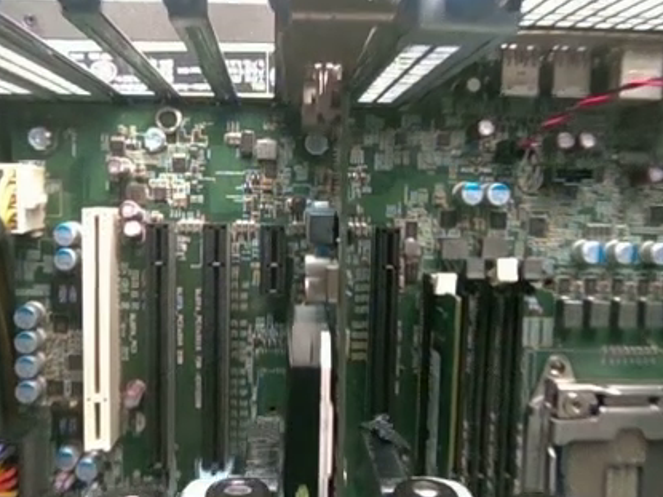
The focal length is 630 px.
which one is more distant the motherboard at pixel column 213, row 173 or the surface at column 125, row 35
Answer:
motherboard at pixel column 213, row 173
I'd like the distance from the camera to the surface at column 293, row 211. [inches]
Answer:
9.1
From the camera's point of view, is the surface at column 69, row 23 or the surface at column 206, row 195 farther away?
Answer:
surface at column 206, row 195
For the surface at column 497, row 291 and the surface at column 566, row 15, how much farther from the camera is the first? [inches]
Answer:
1.8
